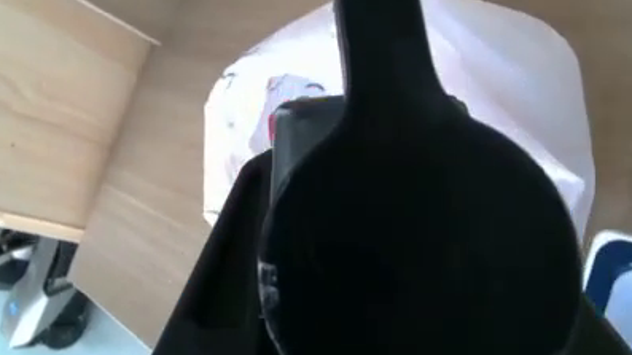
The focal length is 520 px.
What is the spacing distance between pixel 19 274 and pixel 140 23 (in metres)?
1.530

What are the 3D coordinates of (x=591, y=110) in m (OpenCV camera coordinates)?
(0.181, -0.044, 0.342)

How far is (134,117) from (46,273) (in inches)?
49.66

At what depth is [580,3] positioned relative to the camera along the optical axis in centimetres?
36.9

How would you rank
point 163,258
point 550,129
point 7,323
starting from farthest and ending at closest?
1. point 7,323
2. point 163,258
3. point 550,129

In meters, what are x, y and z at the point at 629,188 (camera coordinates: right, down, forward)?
(0.190, 0.007, 0.313)

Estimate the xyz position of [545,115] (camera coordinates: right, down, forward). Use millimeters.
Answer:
(126, -34, 287)

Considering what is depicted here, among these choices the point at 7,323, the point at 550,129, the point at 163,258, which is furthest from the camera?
the point at 7,323

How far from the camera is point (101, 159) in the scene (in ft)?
2.196

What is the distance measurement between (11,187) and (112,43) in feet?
0.680

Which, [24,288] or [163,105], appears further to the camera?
[24,288]

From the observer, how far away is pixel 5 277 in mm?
1795

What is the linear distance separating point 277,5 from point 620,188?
15.44 inches

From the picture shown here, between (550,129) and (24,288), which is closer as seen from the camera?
(550,129)

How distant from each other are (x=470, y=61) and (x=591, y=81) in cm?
11.7

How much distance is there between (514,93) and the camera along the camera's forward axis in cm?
28.6

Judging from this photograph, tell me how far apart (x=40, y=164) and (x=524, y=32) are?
55.4cm

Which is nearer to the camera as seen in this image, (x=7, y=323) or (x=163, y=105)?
(x=163, y=105)

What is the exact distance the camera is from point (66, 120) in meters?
0.626

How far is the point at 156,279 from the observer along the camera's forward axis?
553mm

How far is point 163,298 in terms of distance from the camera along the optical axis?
539mm

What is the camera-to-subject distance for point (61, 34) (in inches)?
23.31

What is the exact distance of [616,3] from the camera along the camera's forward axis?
0.354 metres
